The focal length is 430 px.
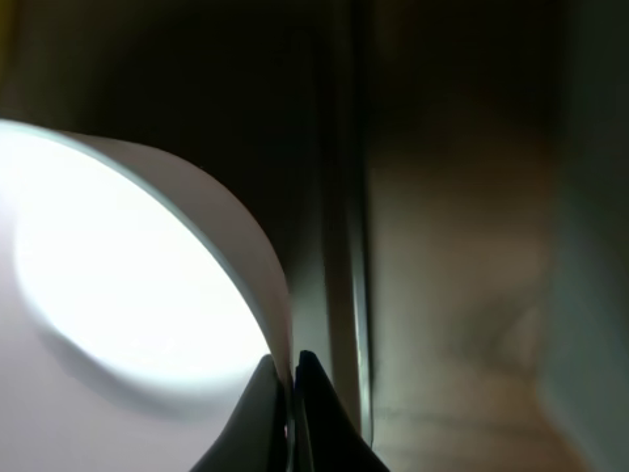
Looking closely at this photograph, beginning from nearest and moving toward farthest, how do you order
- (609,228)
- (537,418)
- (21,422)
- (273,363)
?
(273,363) → (21,422) → (609,228) → (537,418)

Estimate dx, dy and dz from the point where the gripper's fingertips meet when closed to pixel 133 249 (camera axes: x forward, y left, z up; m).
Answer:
(0.028, 0.046, 0.030)

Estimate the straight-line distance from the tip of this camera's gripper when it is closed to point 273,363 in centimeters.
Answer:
1.4

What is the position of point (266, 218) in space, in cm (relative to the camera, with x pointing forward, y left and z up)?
(15.4, 1.8, 0.6)

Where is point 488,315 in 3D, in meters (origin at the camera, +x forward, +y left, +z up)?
(0.157, -0.062, -0.028)

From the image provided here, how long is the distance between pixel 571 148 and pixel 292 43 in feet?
0.311

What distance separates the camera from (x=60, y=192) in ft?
0.382

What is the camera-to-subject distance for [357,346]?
0.539 ft

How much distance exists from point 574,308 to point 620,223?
0.032 meters

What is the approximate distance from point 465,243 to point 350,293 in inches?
1.72

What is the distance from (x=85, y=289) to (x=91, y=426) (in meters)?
0.045

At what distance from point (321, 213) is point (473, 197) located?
0.051 metres

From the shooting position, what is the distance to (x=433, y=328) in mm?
161

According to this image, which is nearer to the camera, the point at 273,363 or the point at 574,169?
the point at 273,363

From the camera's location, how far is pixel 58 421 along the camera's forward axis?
129 millimetres

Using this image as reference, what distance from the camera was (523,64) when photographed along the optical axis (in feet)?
0.443

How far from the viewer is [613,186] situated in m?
0.140

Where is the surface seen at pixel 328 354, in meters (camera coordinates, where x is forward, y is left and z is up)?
(0.165, -0.005, -0.046)

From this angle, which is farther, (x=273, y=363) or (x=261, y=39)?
(x=261, y=39)

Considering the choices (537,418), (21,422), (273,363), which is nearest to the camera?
(273,363)

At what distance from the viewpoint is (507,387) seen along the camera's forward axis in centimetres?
16.4

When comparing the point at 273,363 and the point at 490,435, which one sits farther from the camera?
the point at 490,435

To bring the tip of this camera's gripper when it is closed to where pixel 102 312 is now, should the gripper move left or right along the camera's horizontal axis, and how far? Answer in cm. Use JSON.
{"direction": "left", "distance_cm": 6.0}

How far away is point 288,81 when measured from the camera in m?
0.142

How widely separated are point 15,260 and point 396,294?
0.129 metres

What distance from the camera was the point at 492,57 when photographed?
0.135m

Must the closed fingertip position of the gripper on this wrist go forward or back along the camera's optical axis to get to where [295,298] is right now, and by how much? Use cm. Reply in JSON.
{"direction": "forward", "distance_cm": 6.6}
